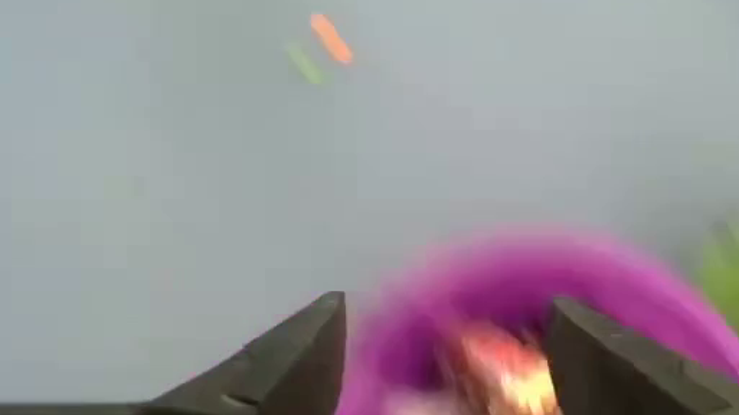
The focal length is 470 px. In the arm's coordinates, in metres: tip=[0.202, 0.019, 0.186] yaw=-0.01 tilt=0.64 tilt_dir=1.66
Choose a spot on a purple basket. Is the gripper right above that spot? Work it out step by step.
Purple basket: pixel (516, 287)
Where the gripper would land: (447, 339)
Error right in the picture ≈ 0.035 m
Error up in the picture ≈ 0.024 m
Picture right, in the arm's axes = (cos(yaw), sin(yaw)) = (cos(-0.01), sin(-0.01)) = (1.000, -0.010)
Picture up, in the arm's axes = (-sin(yaw), cos(yaw)) = (0.010, 1.000)
Move = error right × picture right + error up × picture up = 0.035 × (1.000, -0.010) + 0.024 × (0.010, 1.000) = (0.035, 0.024) m
New position = tip + move = (0.202, 0.019) + (0.035, 0.024) = (0.237, 0.043) m
Length of the move = √(0.035² + 0.024²) = 0.042 m
Lined up (within 0.02 m)? 0.042 ≥ 0.02, so no
